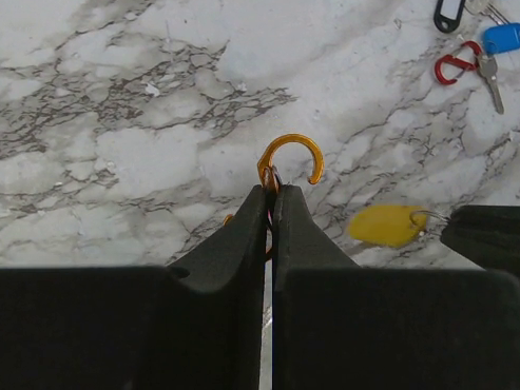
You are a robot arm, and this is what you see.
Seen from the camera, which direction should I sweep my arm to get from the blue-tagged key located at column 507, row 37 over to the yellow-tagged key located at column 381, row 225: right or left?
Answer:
Left
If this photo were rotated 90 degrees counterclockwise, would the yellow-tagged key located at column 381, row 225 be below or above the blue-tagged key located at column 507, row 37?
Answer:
Below
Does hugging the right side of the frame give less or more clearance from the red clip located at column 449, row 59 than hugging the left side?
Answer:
Less
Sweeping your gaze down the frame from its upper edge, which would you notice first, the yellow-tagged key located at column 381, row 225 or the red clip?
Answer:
The red clip
